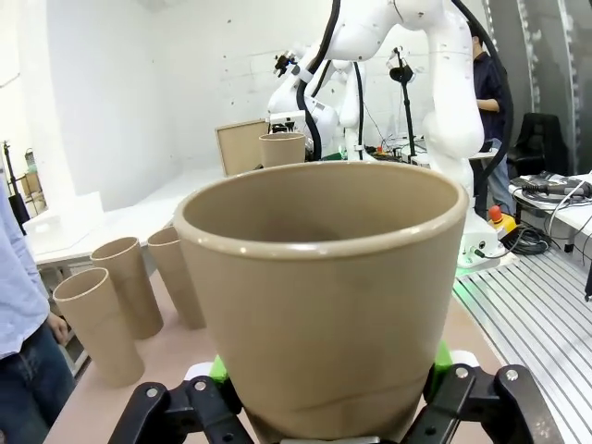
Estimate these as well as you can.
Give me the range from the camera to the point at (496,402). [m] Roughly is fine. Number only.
0.08
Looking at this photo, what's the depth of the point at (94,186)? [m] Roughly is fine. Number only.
1.95
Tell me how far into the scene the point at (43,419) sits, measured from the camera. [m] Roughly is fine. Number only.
0.54
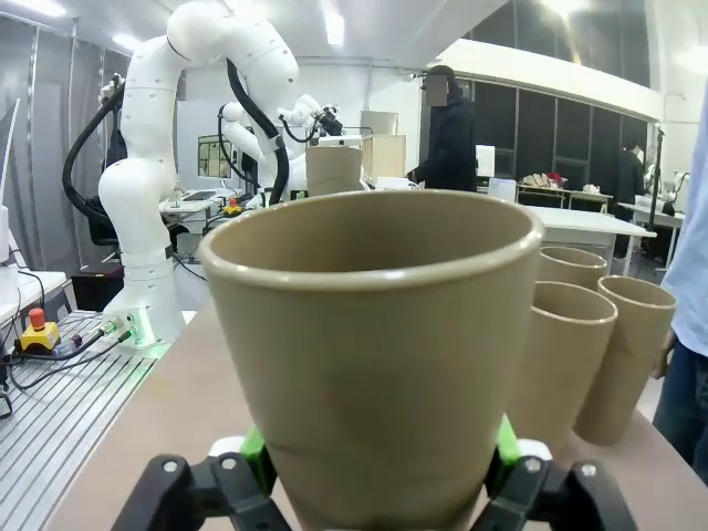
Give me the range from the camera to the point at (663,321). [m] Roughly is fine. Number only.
0.27
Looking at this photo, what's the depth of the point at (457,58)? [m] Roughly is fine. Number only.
5.28
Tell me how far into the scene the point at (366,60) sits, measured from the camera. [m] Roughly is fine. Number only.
5.40
